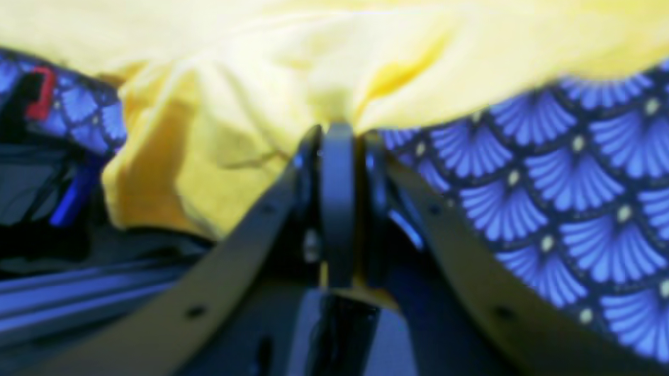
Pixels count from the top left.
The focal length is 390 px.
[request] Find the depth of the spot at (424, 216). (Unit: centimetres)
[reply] About 8.1 centimetres.
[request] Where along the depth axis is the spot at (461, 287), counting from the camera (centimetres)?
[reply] Roughly 6.2 centimetres.
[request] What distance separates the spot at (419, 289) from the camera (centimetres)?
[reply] I'd estimate 7.9 centimetres.
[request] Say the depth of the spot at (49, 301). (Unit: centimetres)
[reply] It's about 23.8 centimetres away.
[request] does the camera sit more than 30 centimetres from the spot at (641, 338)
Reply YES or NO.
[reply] NO
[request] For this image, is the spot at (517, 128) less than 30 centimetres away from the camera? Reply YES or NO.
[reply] YES
